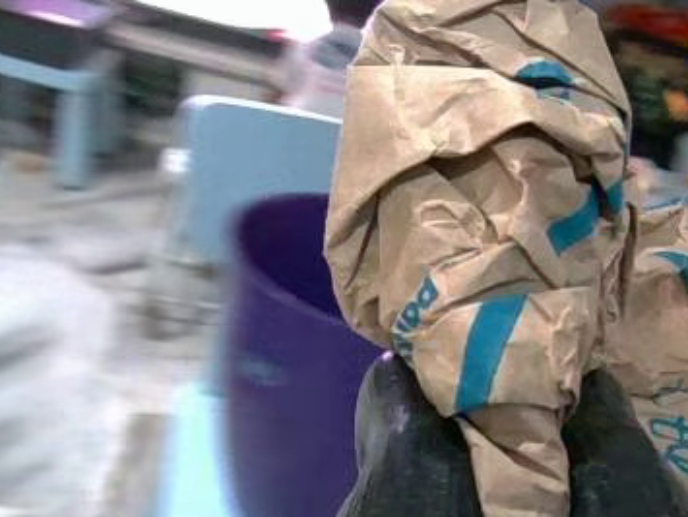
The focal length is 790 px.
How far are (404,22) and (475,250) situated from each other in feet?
0.12

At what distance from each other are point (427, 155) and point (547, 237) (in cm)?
1.6

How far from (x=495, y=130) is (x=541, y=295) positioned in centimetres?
1.7

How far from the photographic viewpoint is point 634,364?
113mm

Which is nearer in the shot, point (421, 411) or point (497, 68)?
point (421, 411)

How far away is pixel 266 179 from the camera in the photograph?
91.5 centimetres

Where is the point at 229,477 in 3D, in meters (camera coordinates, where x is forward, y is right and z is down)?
(0.790, -0.113, 0.219)

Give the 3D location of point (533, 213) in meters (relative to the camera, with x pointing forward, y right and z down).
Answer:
(0.077, 0.019, -0.004)

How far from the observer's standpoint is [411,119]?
8.7 centimetres

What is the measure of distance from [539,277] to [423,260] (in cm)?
1.2

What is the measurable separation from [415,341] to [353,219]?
2.4 cm

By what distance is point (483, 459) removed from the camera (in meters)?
0.07

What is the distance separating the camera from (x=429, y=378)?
0.07m

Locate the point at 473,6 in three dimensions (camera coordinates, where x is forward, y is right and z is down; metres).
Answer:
(0.099, 0.016, -0.031)

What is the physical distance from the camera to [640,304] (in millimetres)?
116

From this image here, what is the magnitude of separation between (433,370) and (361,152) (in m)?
0.03

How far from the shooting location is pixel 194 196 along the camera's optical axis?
2.986ft

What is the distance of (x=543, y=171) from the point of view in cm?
7.9

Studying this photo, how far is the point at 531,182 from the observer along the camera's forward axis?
78 millimetres
